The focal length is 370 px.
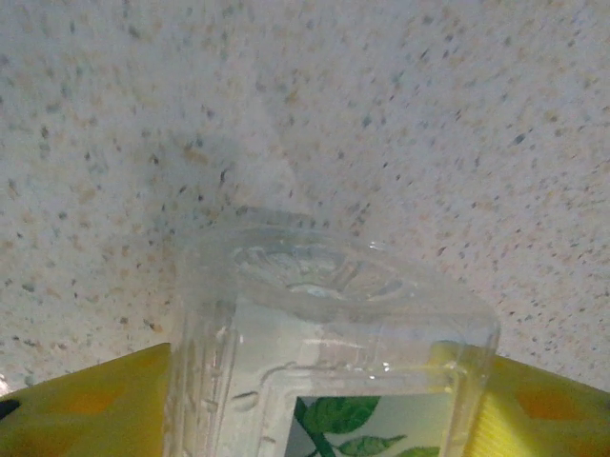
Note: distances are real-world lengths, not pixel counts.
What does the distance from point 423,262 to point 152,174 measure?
10.4 cm

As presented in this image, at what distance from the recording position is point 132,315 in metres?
0.119

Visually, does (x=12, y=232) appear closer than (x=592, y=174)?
Yes

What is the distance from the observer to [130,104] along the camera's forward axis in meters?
0.109

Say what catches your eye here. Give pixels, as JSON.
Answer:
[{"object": "clear bottle", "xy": [334, 286]}]

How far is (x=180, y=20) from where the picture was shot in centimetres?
11.0

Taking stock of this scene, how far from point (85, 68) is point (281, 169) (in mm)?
64

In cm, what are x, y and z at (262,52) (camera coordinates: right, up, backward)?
(-1.4, 5.6, -11.8)

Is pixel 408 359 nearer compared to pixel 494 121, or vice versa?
pixel 408 359

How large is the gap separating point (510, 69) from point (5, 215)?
0.597 feet

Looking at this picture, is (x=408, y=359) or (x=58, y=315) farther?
(x=58, y=315)

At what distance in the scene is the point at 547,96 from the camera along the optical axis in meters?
0.153

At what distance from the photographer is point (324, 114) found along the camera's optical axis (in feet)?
0.416

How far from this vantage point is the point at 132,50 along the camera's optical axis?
108mm

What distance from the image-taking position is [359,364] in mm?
68

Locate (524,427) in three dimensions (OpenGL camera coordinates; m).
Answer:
(0.034, -0.031, -0.057)

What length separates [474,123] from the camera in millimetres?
145

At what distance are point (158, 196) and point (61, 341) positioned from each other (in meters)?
0.054
